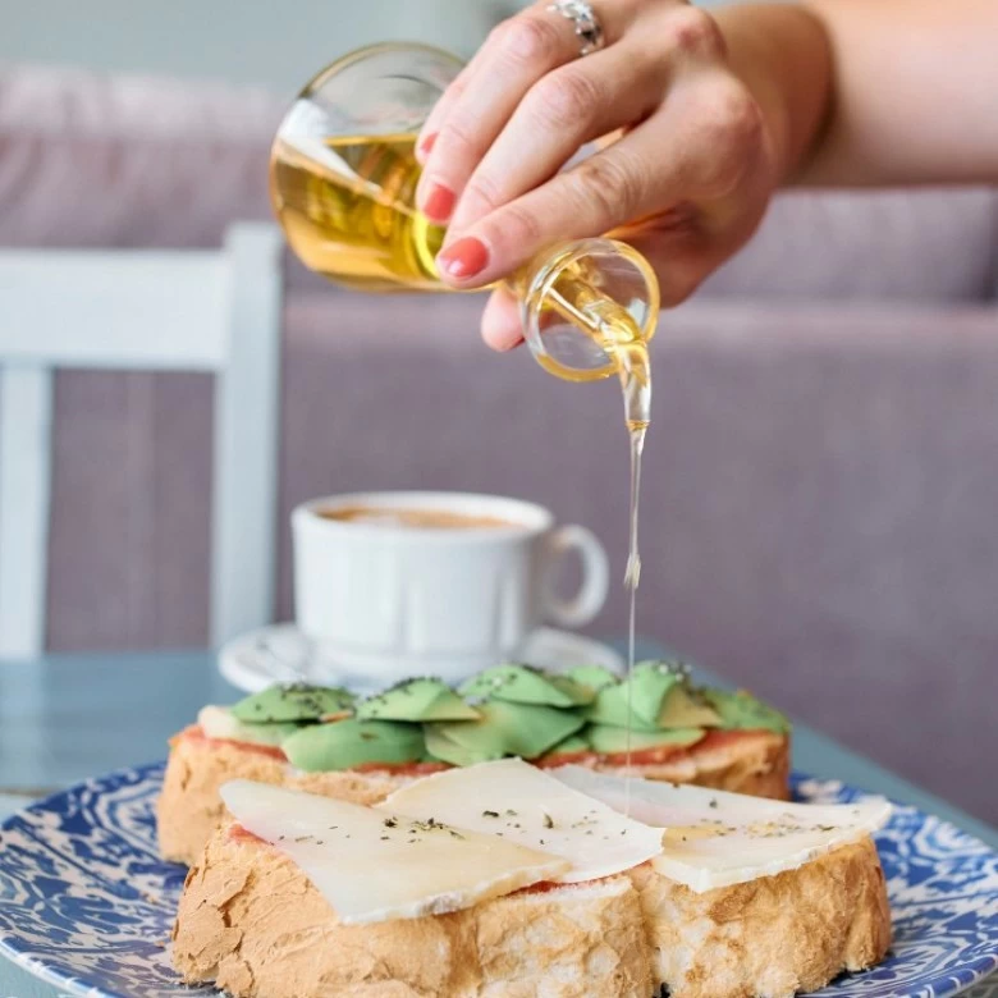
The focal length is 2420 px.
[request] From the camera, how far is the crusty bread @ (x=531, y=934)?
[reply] 54.9 centimetres.
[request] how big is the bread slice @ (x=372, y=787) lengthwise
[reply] 16.8 centimetres.
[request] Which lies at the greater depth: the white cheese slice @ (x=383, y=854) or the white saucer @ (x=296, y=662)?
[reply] The white saucer.
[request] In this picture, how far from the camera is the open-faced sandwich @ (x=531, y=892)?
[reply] 55.5 centimetres.
